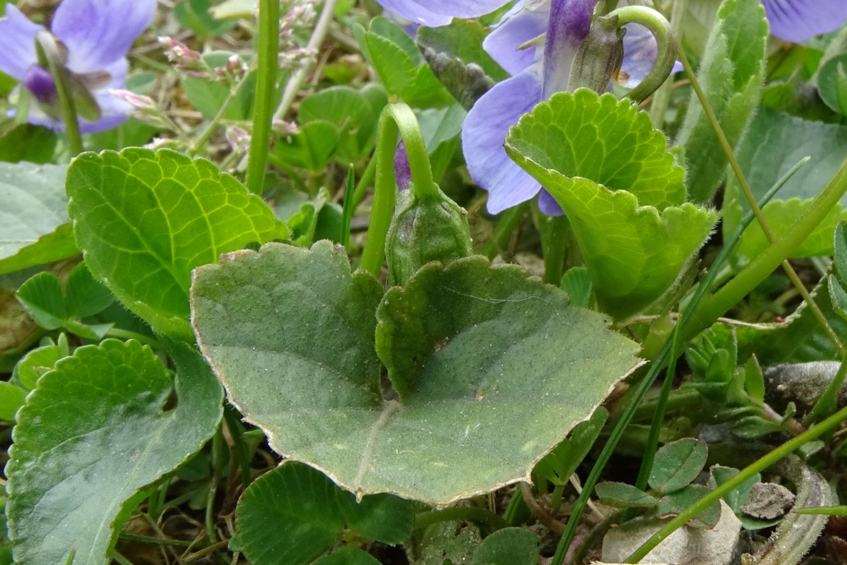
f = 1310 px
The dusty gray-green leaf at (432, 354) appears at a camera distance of 8.3cm.
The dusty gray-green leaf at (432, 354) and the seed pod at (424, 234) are 0.8cm apart.
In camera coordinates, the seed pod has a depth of 8.4cm.
